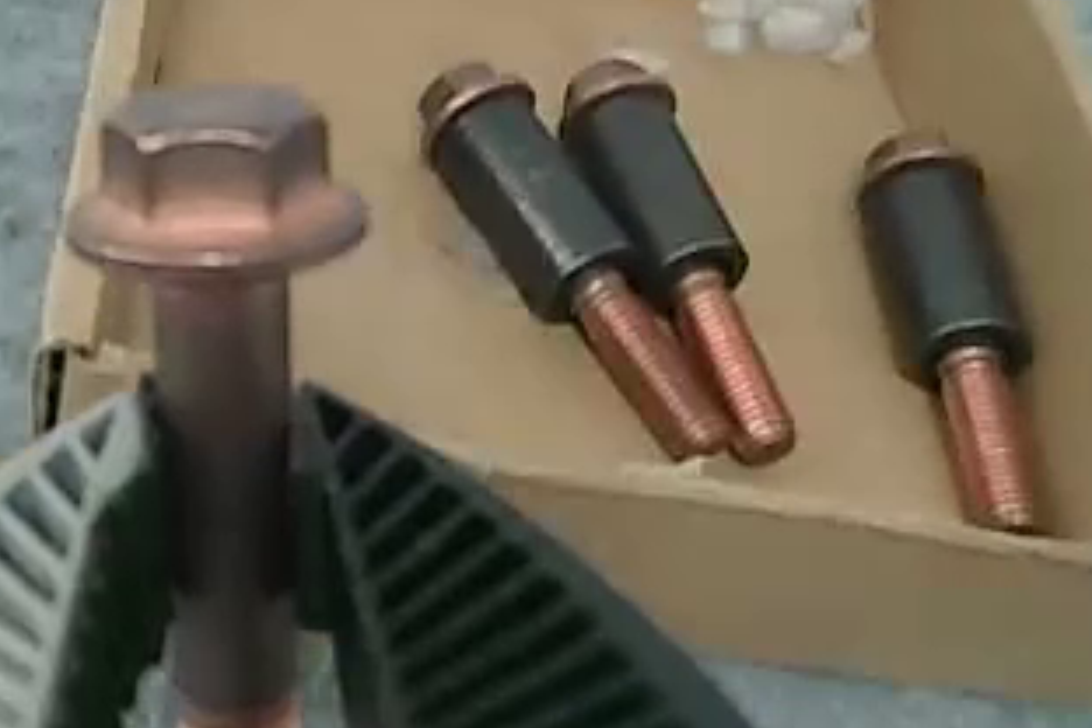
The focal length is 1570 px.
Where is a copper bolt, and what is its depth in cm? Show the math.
Location: (628, 337)
Edges: (586, 274), (704, 452)
Apparent size = √((704 − 586)² + (452 − 274)²) = 214 px
Physical size ≈ 3.2 cm
Depth = focal length × physical size ÷ apparent size = 1570 × 3.2 ÷ 214 = 23.5 cm
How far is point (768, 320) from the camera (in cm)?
25.4
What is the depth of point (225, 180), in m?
0.107
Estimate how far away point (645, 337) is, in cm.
23.4
